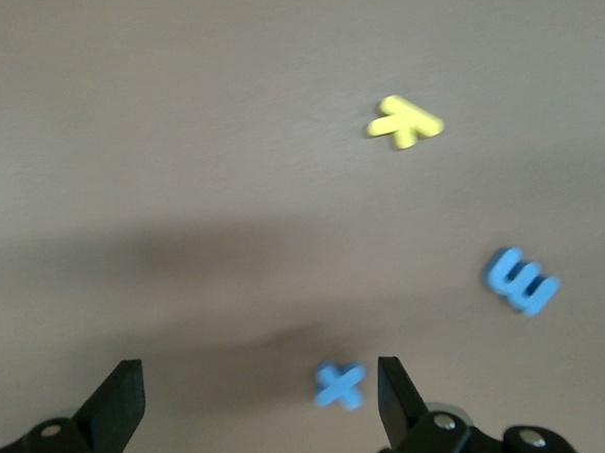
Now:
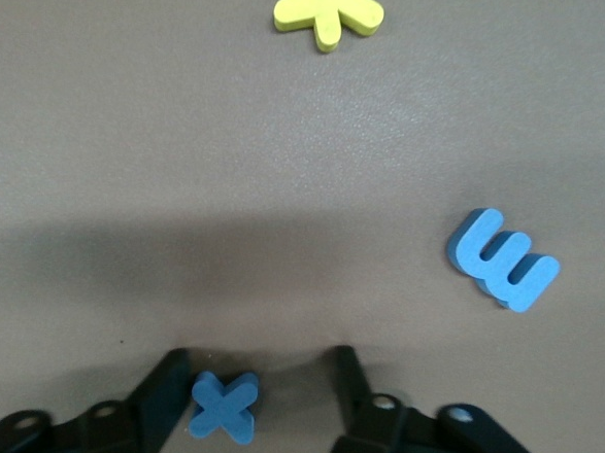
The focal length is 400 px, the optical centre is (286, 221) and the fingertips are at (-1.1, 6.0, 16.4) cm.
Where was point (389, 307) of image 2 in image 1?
[442, 314]
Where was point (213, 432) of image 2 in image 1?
[331, 403]
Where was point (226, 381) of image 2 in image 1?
[341, 366]
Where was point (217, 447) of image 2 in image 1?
[332, 413]
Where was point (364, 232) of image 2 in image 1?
[424, 263]
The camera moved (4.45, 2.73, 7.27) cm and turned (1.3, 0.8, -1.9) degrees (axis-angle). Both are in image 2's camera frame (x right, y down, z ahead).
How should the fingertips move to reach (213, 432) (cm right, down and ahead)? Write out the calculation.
Match in image 1: (331, 403)
Lens distortion: small
Corrected for the turn = (331, 403) rotated by (-1.3, -0.8, 1.9) degrees = (320, 415)
Shift in x = 320 - 213 = 107 px
Pixels from centre = 320 - 286 = 34 px
Depth = (focal length × move right - pixels from centre × move ahead) / shift = (400 × 4.45 - 34 × 7.27) / 107 = (1780 - 247.18) / 107 = 1532.82 / 107 = 14.3 cm
Right of the camera = (x - centre x) × depth / focal length = (213 - 286) × 14.3 / 400 = -2.6 cm
Down from the camera = (y - centre y) × depth / focal length = (432 - 221) × 14.3 / 400 = 7.5 cm
Offset = (right, down, depth) - fingertips = (-2.6, 7.5, 14.3) - (-1.1, 6.0, 16.4) = (-1.5, 1.5, -2.1) cm
Between the fingers? maybe
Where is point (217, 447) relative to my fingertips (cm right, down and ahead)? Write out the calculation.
Match in image 1: (332, 413)
Lens distortion: small
Corrected for the turn = (332, 413) rotated by (-1.3, -0.8, 1.9) degrees = (320, 425)
Shift in x = 320 - 217 = 103 px
Pixels from centre = 320 - 286 = 34 px
Depth = (focal length × move right - pixels from centre × move ahead) / shift = (400 × 4.45 - 34 × 7.27) / 103 = (1780 - 247.18) / 103 = 1532.82 / 103 = 14.9 cm
Right of the camera = (x - centre x) × depth / focal length = (217 - 286) × 14.9 / 400 = -2.6 cm
Down from the camera = (y - centre y) × depth / focal length = (447 - 221) × 14.9 / 400 = 8.4 cm
Offset = (right, down, depth) - fingertips = (-2.6, 8.4, 14.9) - (-1.1, 6.0, 16.4) = (-1.5, 2.4, -1.5) cm
Between the fingers? no
